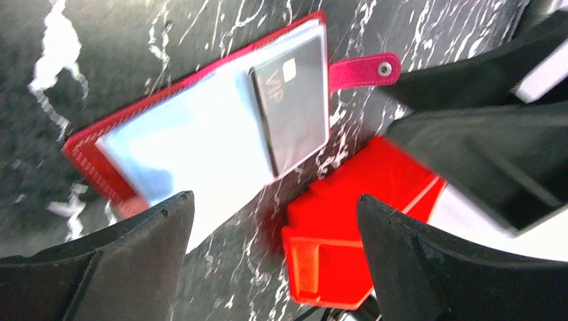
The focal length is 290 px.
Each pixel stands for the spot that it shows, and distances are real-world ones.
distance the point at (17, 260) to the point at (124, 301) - 3.0 cm.
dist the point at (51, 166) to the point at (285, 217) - 18.6 cm.
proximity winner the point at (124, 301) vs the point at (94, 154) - The point at (124, 301).
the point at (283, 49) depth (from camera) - 16.1 cm.
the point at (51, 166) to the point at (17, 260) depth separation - 5.6 cm.
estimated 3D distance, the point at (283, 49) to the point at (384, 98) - 16.8 cm.
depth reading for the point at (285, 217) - 26.8 cm.
